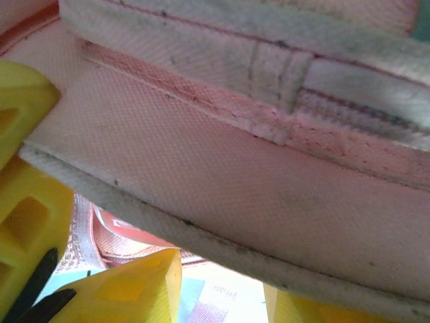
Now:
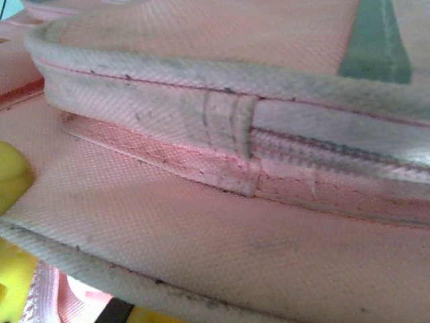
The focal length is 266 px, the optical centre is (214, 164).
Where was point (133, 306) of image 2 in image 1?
on the gripper
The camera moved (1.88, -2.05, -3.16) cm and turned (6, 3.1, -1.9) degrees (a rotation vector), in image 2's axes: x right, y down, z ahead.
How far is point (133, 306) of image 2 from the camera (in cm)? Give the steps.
Same point in image 1: it moves with the camera, so can't triangulate
Estimated depth ≈ 5.7 cm
